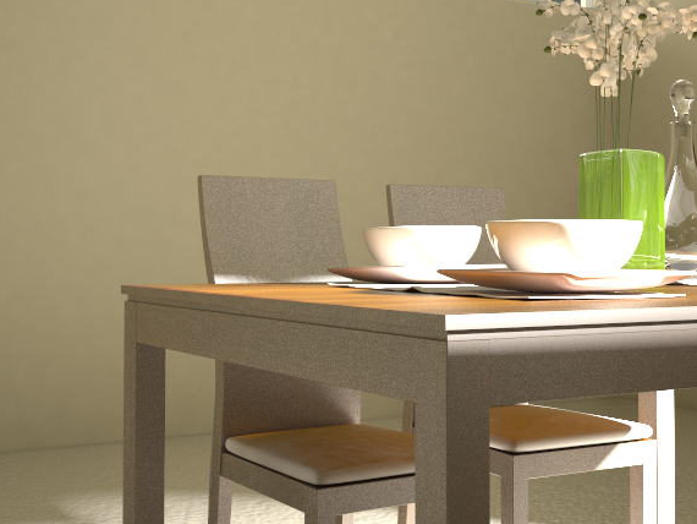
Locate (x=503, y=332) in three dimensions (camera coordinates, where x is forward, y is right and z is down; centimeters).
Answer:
(123, 17, 8)

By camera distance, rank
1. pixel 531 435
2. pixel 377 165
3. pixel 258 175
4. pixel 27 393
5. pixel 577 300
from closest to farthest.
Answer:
pixel 577 300 < pixel 531 435 < pixel 27 393 < pixel 258 175 < pixel 377 165

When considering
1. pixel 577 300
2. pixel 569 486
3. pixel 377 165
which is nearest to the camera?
pixel 577 300

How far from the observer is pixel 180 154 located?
4893mm

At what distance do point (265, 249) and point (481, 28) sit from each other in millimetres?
3755

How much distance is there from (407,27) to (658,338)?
4395mm

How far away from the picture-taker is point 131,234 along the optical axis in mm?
4773

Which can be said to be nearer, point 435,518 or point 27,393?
point 435,518

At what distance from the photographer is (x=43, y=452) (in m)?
4.52

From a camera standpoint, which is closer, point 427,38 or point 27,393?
point 27,393

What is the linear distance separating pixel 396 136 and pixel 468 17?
2.64ft

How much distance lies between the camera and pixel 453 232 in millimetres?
2037

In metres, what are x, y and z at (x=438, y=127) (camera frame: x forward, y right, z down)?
(5.66, 0.47, -0.70)

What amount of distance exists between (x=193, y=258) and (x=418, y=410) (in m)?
3.79

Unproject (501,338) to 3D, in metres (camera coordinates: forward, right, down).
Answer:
(1.23, 0.17, 0.09)

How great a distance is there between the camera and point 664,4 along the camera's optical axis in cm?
212

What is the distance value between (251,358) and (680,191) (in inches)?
44.8

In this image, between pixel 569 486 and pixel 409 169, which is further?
pixel 409 169

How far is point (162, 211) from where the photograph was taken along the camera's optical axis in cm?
485

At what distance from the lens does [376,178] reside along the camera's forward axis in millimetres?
5462

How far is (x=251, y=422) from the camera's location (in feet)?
7.49

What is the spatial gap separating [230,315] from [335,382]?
31cm

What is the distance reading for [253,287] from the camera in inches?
77.1
